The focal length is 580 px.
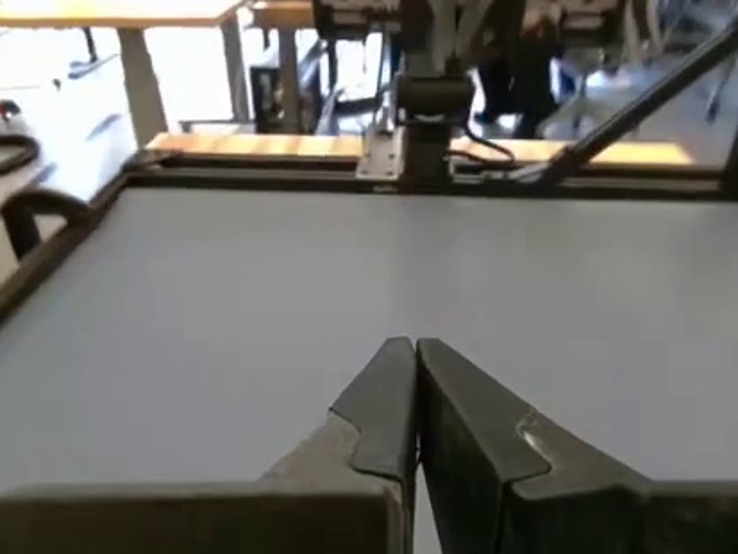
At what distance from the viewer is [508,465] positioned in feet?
0.20

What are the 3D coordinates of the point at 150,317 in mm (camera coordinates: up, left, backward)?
(-36, 197, -519)

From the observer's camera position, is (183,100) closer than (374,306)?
No

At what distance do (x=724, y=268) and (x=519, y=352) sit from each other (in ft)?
0.92

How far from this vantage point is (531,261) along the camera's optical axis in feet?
2.00

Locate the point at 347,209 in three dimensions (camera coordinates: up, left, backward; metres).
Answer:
(0.083, 0.027, -0.714)

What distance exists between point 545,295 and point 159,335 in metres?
0.36

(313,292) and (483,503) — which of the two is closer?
(483,503)

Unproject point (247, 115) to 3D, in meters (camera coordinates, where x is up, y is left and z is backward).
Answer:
(0.794, 0.598, -2.814)

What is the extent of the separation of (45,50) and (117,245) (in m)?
4.59

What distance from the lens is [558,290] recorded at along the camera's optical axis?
0.56 metres

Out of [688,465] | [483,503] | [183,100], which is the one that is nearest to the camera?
[483,503]

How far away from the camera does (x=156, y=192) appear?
75.9 centimetres

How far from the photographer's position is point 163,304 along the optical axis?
53.6cm

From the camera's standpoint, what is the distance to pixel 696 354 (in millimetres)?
483

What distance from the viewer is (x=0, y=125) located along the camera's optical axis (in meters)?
3.88

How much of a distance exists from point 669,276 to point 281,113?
2266 millimetres

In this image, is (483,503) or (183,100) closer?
(483,503)

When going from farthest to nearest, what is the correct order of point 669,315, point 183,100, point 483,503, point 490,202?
point 183,100
point 490,202
point 669,315
point 483,503

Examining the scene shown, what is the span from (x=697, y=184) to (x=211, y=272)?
0.59m

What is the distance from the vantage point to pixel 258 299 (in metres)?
0.55

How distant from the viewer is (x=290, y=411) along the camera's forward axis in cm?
42.4

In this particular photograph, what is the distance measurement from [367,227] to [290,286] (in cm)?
14.5
